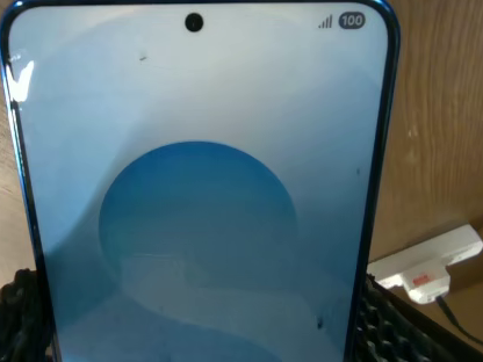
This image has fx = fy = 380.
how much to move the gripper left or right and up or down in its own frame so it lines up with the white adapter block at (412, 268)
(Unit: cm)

24.6 centimeters to the right; 24.1 centimeters down

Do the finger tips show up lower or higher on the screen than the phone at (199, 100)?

lower

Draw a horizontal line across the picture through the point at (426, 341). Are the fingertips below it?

no

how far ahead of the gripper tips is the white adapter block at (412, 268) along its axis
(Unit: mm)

280 millimeters

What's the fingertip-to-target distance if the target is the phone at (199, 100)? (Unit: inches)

2.0 inches

